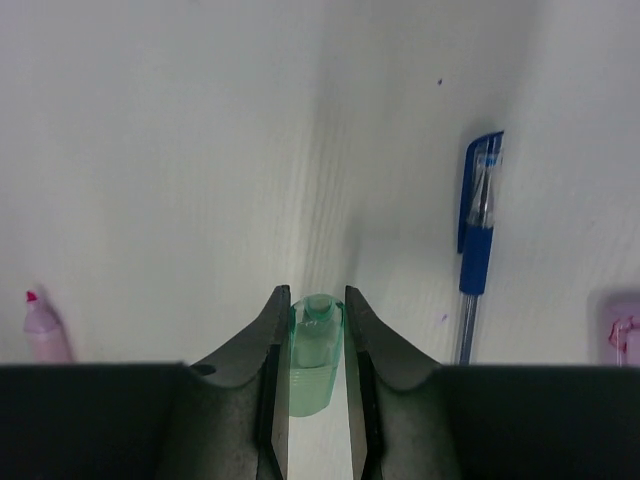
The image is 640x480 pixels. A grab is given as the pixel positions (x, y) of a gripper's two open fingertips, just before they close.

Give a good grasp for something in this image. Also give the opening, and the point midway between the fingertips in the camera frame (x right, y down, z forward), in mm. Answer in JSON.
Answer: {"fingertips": [[471, 309], [492, 103]], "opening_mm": 84, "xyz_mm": [63, -12, 155]}

